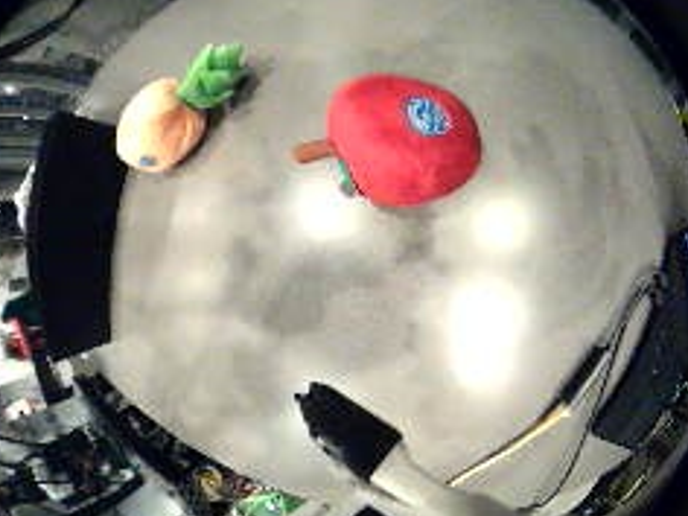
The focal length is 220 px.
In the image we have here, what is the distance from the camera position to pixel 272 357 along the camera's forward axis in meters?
0.18

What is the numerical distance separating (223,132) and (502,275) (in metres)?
0.27

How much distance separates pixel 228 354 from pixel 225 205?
0.15m

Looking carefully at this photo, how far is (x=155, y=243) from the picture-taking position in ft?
0.68

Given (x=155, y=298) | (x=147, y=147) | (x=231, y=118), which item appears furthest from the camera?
(x=155, y=298)

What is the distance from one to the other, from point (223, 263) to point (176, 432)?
0.34 m

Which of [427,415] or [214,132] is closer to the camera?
[427,415]

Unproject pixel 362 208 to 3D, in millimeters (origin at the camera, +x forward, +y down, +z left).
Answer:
(159, -36, -14)

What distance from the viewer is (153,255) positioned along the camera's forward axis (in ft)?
0.69

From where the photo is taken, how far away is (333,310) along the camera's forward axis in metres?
0.17

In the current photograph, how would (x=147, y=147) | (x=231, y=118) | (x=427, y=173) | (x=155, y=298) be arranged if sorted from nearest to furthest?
(x=427, y=173) < (x=147, y=147) < (x=231, y=118) < (x=155, y=298)

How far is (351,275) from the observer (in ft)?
0.54

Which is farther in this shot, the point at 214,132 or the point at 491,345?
the point at 214,132

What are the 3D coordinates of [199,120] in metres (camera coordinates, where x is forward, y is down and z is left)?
(0.160, -0.133, 0.132)

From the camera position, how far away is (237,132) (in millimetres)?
178

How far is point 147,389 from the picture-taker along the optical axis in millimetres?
242

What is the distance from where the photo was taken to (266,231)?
175mm

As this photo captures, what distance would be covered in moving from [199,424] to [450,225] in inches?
14.99

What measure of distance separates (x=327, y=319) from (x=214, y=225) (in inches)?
5.43

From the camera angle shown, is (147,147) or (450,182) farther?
(147,147)

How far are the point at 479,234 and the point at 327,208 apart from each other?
11.2 cm

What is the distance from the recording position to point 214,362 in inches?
7.75

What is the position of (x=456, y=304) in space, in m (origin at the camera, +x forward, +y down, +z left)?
(0.149, 0.033, -0.082)
